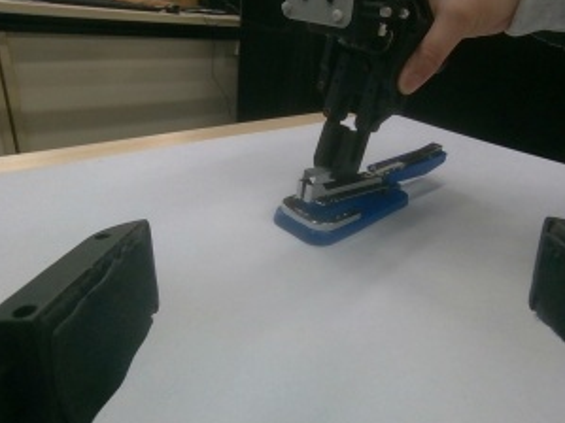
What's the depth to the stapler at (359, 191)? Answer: Around 13.5 in.
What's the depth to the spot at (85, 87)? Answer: Around 54.6 in.
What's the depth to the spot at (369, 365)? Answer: Around 8.2 in.
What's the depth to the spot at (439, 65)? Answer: Around 10.7 in.
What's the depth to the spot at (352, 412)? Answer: Around 7.2 in.
